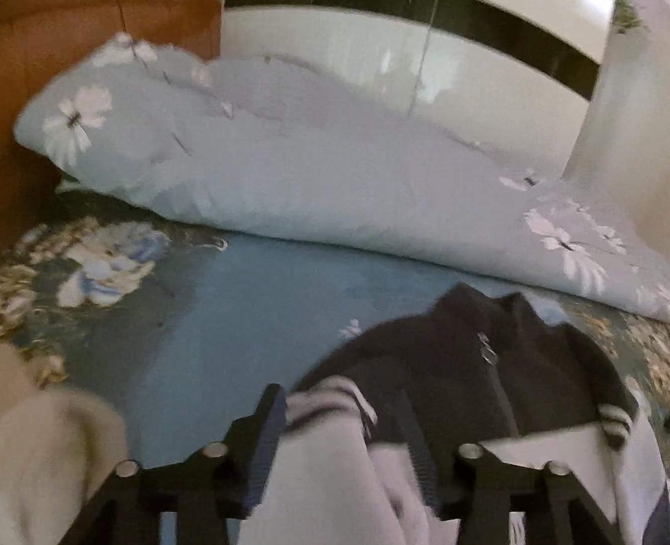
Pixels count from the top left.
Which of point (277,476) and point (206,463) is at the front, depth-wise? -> The closer one is point (206,463).
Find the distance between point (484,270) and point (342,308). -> They're about 23.0 centimetres apart.
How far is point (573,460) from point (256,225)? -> Estimated: 48.3 centimetres.
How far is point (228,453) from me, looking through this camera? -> It's about 7.3 centimetres away.
